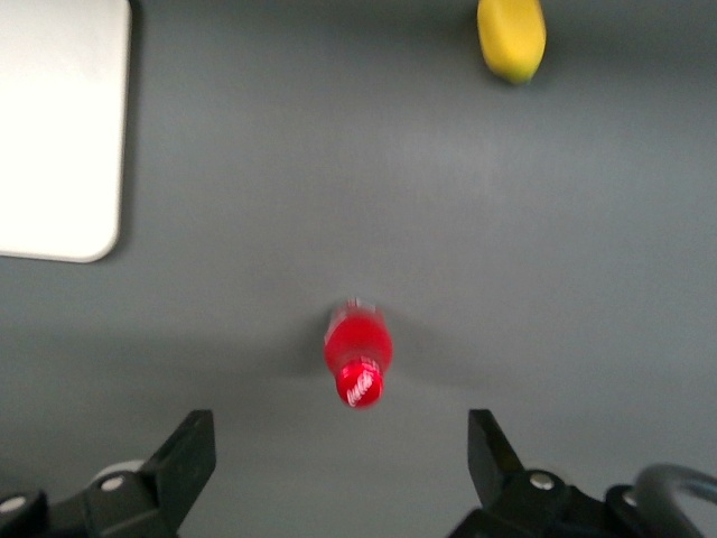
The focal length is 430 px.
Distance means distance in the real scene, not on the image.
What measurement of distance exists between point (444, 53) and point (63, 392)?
19.64 inches

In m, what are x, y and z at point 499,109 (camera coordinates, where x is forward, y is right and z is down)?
(0.419, 0.132, -0.156)

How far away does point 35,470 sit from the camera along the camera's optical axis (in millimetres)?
426

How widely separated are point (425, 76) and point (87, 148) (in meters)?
0.328

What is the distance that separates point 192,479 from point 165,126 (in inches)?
14.62

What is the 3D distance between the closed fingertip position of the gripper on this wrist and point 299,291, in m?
0.276

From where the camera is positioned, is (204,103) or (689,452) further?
(689,452)

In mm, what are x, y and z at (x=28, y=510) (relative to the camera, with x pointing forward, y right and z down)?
(90, -70, 51)

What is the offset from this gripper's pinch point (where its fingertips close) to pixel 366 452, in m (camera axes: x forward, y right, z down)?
(0.284, 0.013, 0.133)

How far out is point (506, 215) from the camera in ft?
1.401

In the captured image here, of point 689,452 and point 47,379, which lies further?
point 689,452

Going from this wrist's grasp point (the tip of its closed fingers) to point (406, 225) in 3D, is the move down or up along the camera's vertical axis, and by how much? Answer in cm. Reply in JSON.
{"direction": "up", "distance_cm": 9.6}

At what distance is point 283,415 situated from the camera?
1.420 ft

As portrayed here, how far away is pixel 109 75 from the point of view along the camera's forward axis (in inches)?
15.74

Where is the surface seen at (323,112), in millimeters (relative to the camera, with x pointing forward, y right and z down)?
(412, -39, -150)

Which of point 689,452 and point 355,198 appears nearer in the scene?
point 355,198

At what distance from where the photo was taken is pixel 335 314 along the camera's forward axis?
402 mm

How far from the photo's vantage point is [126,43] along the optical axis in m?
0.396

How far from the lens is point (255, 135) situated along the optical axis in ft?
1.350

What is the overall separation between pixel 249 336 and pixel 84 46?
31.2cm

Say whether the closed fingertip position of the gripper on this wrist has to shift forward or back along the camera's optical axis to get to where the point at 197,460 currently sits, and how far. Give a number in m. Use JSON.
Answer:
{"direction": "back", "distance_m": 0.025}

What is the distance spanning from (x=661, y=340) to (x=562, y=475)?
0.574ft

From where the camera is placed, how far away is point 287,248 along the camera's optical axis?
42.1 centimetres

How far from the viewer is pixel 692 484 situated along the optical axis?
17.97 inches

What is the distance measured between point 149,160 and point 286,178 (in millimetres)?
131
